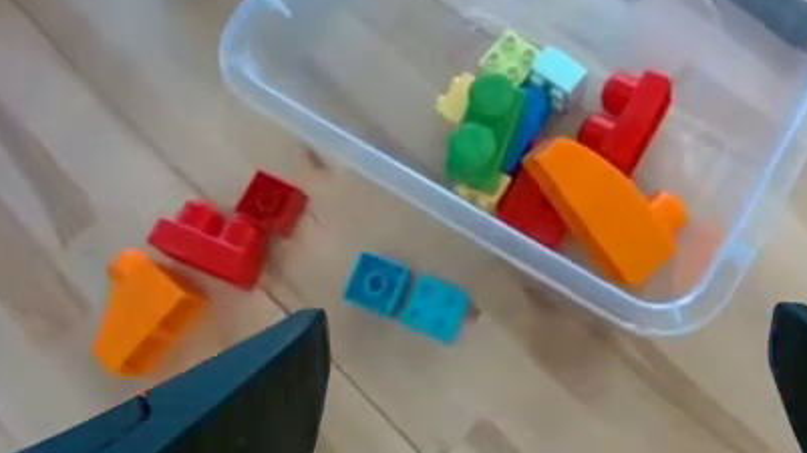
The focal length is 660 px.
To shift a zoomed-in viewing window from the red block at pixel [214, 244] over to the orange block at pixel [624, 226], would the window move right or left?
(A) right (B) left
(A) right
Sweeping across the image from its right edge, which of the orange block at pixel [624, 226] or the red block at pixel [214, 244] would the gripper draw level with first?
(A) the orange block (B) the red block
(A) the orange block
